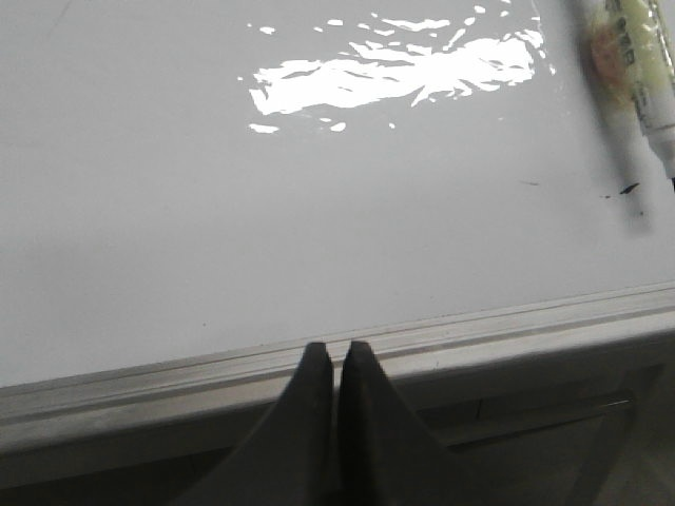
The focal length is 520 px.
### What's the z-distance of the marker near (643,62) from the camera in cm?
I'd estimate 19.3 cm.

### Find the distance between pixel (432,193) and the camera. Report lengths in cm.
The camera is 19.1 cm from pixel (432,193).

### Estimate the real-world distance between the marker near (643,62) and pixel (51,192). Report lengths in cm.
I get 21.5 cm.

### Pixel (113,378) is how far from the camera in cm?
Maybe 16.2 cm.

### how far away is pixel (95,201) from the camera in this shot
Report lengths in cm.
Around 17.8 cm.

### Say how far pixel (349,317) is from pixel (432,193). Report lengths in cm.
I get 5.5 cm.

### Depth reading at pixel (462,277) in cm?
The camera is 18.6 cm from pixel (462,277).

